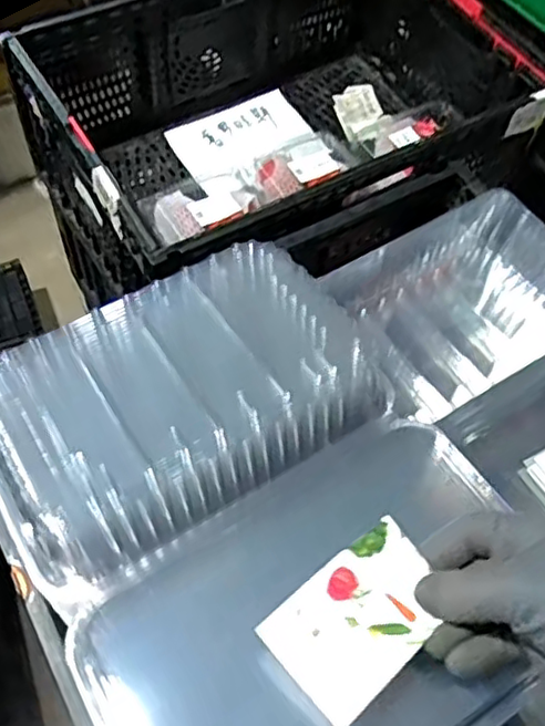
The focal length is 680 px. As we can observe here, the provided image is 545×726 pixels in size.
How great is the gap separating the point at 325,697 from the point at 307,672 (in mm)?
14

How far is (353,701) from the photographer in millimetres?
331

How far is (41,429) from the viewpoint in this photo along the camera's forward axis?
418 mm

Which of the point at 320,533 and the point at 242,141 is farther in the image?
the point at 242,141

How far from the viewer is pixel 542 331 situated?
2.282 feet

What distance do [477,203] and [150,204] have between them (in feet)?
1.462

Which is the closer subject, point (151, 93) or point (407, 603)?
point (407, 603)

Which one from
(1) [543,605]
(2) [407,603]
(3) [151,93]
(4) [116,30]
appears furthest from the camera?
(3) [151,93]

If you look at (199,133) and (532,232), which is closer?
(532,232)

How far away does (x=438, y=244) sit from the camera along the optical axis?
711mm

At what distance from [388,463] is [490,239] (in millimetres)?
358

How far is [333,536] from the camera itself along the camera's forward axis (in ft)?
1.533

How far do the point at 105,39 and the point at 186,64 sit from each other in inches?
6.10

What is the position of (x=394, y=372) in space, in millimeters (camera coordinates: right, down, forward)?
(120, 9, 674)

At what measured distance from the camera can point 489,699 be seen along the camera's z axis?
0.369 m

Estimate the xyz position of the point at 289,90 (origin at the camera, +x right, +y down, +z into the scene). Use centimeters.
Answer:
(2.9, -46.5, 117.8)

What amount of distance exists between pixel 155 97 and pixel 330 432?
0.768 m

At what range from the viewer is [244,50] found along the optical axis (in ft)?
3.540

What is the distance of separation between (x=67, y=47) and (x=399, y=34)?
54.2cm

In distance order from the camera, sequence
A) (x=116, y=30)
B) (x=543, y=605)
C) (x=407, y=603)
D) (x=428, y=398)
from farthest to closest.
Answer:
(x=116, y=30), (x=428, y=398), (x=407, y=603), (x=543, y=605)

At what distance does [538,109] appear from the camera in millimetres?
881

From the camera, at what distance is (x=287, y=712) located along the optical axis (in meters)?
0.388

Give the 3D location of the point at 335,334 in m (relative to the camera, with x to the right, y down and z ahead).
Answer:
(0.042, -0.019, 0.460)
